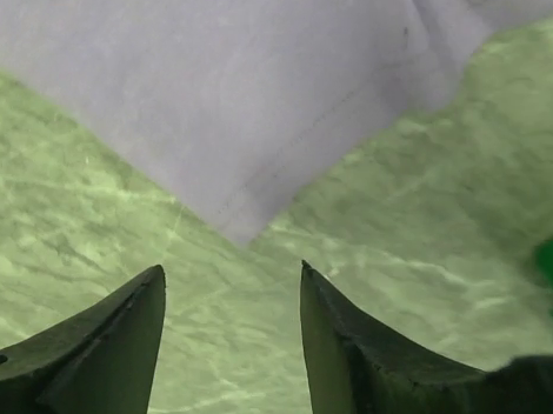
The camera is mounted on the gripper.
1. distance from camera to the spot at (401, 326) (meters)? Use a full sentence.
Looking through the camera, the spot at (401, 326) is about 0.264 metres away.
2. does the spot at (373, 182) sit closer to the lens than the spot at (44, 66) does
(Y/N)
N
3. I'd like to know the distance between the spot at (402, 13) and the spot at (351, 113). In meters, please. Use a full sentence.
The distance of the spot at (402, 13) from the spot at (351, 113) is about 0.040 metres.
4. How far away does the spot at (326, 131) sit from the point where this was shot (meters)? Use a full sentence.
From where the picture was taken, the spot at (326, 131) is about 0.193 metres away.
5. For my depth test, please say which of the spot at (481, 204) and the spot at (351, 113) is the farther object. Use a full sentence.
Checking the spot at (481, 204) against the spot at (351, 113), the farther from the camera turns out to be the spot at (481, 204).
6. What's the z-distance of the spot at (402, 13) from the camera (meters)? Use a full sentence.
In this image, the depth of the spot at (402, 13) is roughly 0.170 metres.
7. Distance, the spot at (401, 326) to the spot at (481, 204) (meters)? Use a full sentence.
The distance separating the spot at (401, 326) and the spot at (481, 204) is roughly 0.086 metres.
8. How much distance lies between the spot at (44, 66) and the spot at (373, 182), point to point (meters)? Use a full sentence.
The direct distance between the spot at (44, 66) and the spot at (373, 182) works out to 0.143 metres.
